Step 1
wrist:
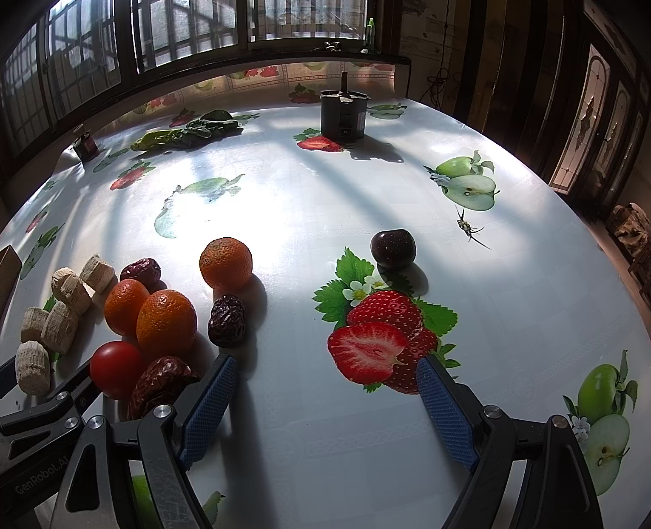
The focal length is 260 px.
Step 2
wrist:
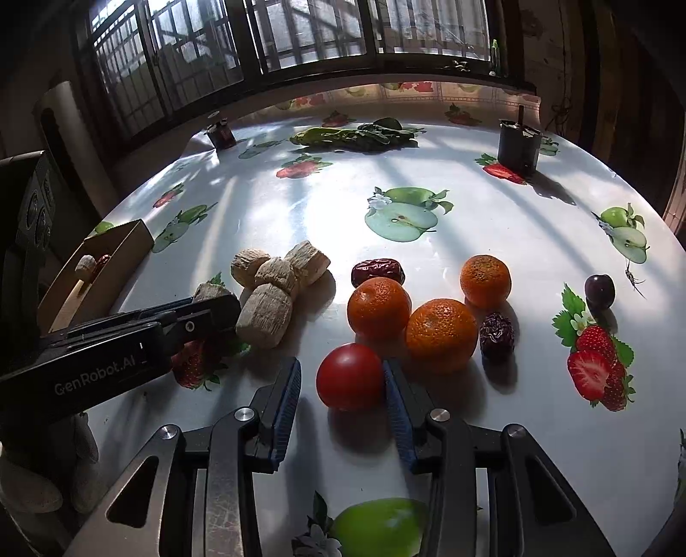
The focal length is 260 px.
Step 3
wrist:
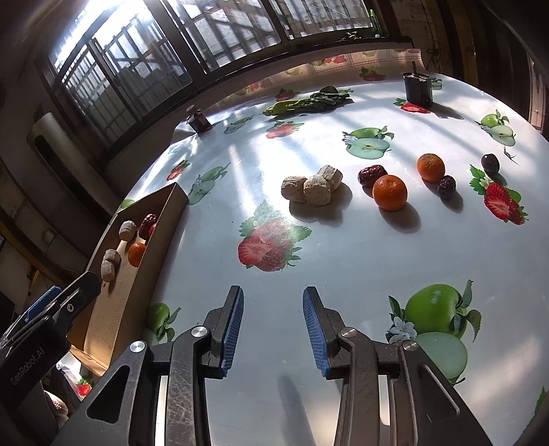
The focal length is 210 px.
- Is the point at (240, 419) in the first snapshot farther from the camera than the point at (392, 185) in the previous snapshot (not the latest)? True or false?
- false
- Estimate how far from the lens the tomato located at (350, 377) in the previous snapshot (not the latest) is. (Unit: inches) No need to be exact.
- ~4 inches
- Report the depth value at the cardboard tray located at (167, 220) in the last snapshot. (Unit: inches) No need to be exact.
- ~11 inches
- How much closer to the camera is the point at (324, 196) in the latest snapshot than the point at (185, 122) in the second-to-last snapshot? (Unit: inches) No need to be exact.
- 34 inches
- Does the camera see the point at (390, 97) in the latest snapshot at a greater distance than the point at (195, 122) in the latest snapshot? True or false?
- false
